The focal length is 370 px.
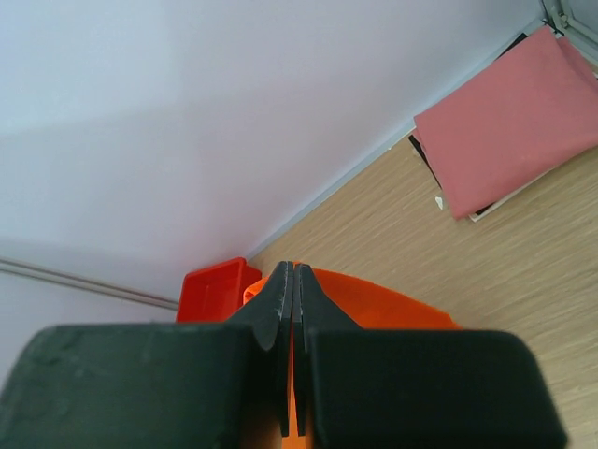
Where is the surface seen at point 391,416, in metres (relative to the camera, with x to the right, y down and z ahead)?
(0.008, 0.016, 0.030)

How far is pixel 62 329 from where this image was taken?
0.114ft

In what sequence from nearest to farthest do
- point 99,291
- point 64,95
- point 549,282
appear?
1. point 549,282
2. point 64,95
3. point 99,291

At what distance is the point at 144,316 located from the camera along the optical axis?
108.8cm

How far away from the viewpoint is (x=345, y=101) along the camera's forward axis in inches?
28.57

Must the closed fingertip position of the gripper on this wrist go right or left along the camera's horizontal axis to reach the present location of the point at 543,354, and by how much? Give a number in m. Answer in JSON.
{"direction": "right", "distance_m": 0.319}

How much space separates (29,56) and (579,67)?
2.653 ft

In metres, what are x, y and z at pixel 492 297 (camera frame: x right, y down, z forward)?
(0.285, 0.109, 0.538)

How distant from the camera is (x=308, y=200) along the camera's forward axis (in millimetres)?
924

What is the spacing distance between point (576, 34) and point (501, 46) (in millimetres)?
124

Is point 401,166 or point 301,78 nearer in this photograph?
point 301,78

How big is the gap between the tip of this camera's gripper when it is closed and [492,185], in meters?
0.48

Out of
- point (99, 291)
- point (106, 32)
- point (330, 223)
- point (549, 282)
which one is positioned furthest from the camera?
point (99, 291)

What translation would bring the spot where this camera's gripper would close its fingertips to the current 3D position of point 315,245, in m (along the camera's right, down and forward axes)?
(0.037, 0.031, 0.699)

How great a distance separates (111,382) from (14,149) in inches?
32.98

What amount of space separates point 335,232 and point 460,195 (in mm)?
309

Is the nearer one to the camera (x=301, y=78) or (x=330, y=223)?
(x=301, y=78)

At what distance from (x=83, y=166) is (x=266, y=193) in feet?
1.27

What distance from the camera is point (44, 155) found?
69.5 centimetres

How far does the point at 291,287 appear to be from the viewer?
110mm

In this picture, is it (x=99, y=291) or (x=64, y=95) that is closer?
(x=64, y=95)

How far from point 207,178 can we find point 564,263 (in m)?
0.67

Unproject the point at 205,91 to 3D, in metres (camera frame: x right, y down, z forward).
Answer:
(-0.171, -0.239, 0.655)

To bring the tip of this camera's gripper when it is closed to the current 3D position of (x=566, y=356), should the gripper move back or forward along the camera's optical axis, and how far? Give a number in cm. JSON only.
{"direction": "forward", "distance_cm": 30.4}

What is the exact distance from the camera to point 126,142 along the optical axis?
0.71 m

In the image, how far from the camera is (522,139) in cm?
51.1

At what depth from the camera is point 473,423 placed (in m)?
0.03
